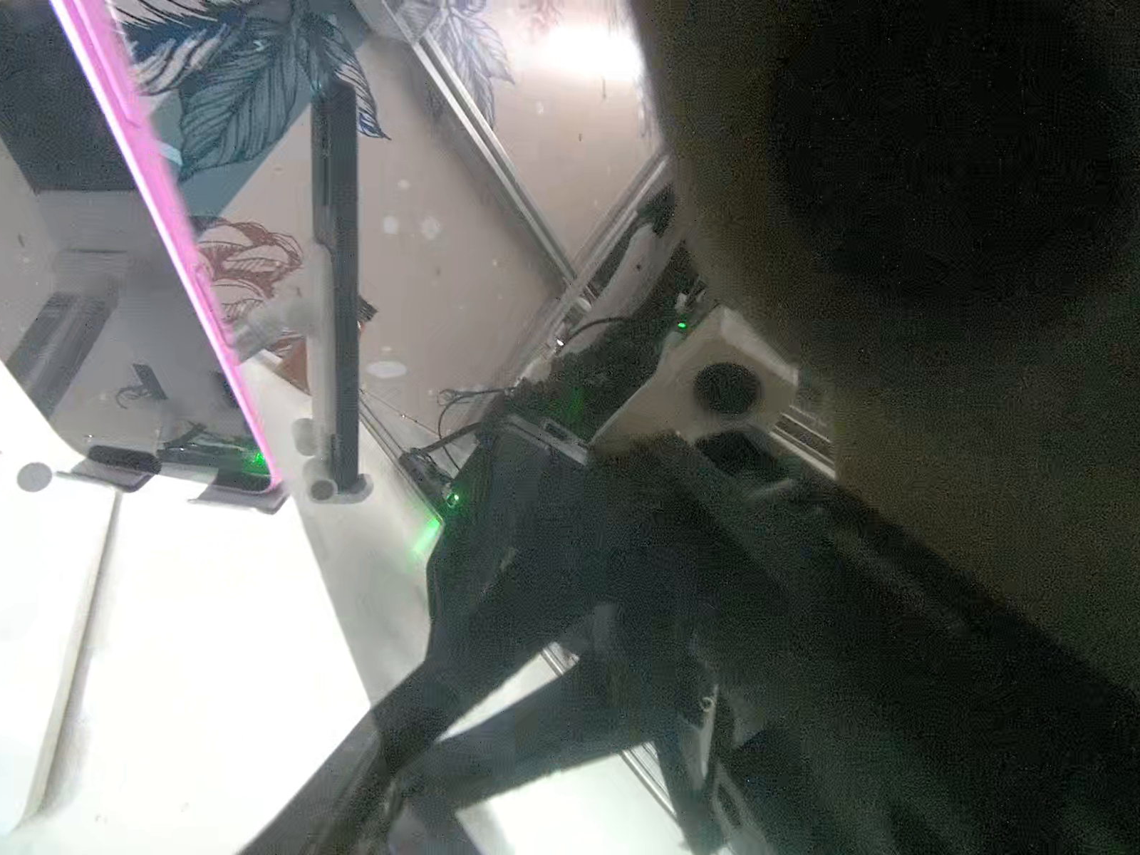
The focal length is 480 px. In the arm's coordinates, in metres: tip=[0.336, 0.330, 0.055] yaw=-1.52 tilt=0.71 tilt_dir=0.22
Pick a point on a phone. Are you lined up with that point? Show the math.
Phone: at (44, 218)
Where the gripper would land if it went straight down: (582, 696)
Gap right in the image: about -0.102 m
Gap up in the image: about 0.085 m
Image right, in the arm's axes = (cos(yaw), sin(yaw)) = (cos(-1.52), sin(-1.52)) = (0.051, -0.999)
Image up, in the arm's axes = (-sin(yaw), cos(yaw)) = (0.999, 0.051)
Move = gap right * image right + gap up * image up = -0.102 * (0.051, -0.999) + 0.085 * (0.999, 0.051) = (0.080, 0.106) m
New position = tip + move = (0.336, 0.330) + (0.080, 0.106) = (0.416, 0.436) m
Distance to move = sqrt(0.080^2 + 0.106^2) = 0.133 m
Lined up (within 0.02 m)? 0.133 >= 0.02, so no
